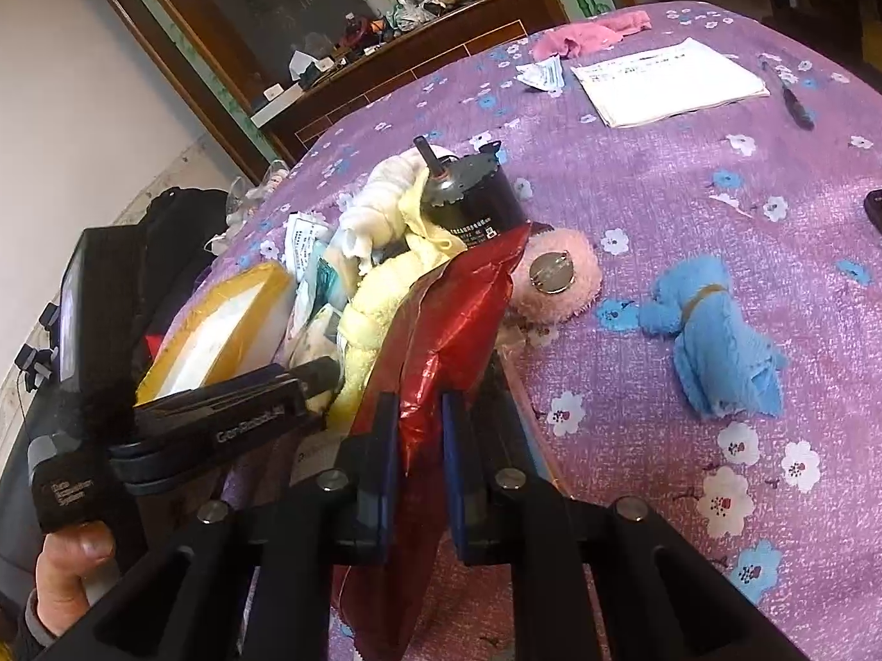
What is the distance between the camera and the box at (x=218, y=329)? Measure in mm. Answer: 420
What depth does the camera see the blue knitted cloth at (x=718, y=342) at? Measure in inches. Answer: 4.3
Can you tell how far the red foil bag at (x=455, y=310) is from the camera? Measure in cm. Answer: 13.0
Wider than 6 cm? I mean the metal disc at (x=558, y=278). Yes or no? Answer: No
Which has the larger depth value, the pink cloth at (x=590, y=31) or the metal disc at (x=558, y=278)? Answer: pink cloth
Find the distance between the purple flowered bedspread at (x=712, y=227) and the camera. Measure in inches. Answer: 6.8
